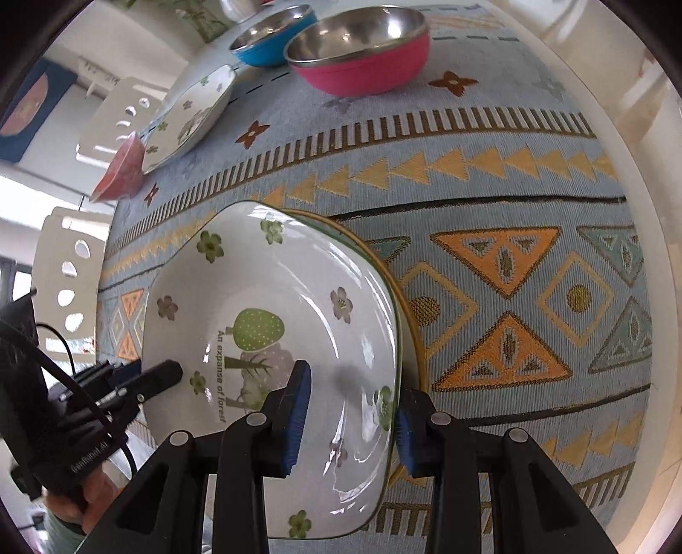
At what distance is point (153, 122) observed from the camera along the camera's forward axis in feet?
1.215

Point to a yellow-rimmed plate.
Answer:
[417,341]

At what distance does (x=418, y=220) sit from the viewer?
5.62 inches

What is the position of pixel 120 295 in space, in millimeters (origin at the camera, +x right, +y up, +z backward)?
(-313, 10, -270)

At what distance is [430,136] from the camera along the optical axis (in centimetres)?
14.7

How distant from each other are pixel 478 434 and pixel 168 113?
0.533m

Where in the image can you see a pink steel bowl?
(362, 51)

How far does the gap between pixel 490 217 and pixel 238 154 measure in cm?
22.6

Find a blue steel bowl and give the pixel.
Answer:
(273, 38)

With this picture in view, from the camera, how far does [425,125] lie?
0.149 meters

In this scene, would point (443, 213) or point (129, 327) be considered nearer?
point (443, 213)

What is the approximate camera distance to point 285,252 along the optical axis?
0.133 meters

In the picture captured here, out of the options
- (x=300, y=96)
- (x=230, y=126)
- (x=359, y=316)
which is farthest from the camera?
(x=230, y=126)

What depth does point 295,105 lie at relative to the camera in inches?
7.78

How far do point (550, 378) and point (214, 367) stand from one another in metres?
0.206

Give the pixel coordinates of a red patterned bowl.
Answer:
(121, 166)

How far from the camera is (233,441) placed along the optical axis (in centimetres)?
6.5

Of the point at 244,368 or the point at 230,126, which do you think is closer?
the point at 244,368

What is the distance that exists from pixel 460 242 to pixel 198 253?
0.511 feet

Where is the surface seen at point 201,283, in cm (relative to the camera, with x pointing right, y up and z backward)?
(-9.4, 1.3, -15.5)

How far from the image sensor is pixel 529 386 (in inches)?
4.28
